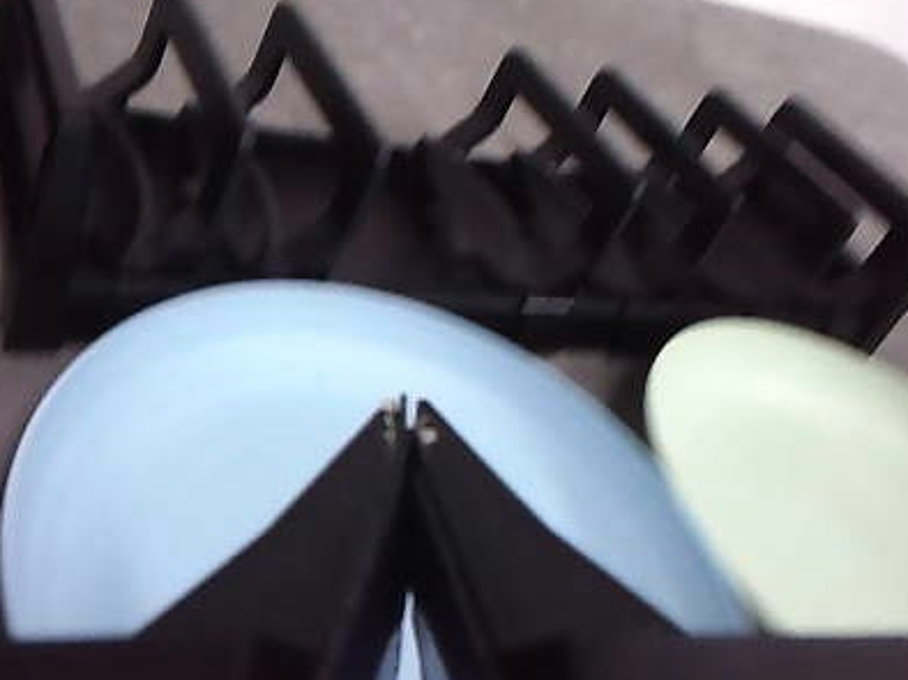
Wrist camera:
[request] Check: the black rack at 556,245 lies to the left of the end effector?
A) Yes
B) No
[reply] B
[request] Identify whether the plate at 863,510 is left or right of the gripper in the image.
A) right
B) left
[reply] A
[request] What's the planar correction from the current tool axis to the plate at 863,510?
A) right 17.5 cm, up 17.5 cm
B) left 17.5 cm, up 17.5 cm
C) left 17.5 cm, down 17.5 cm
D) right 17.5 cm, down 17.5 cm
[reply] D
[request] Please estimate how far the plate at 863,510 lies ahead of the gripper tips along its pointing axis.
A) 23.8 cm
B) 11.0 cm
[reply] A
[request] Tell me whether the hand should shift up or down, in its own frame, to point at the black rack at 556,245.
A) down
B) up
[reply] A
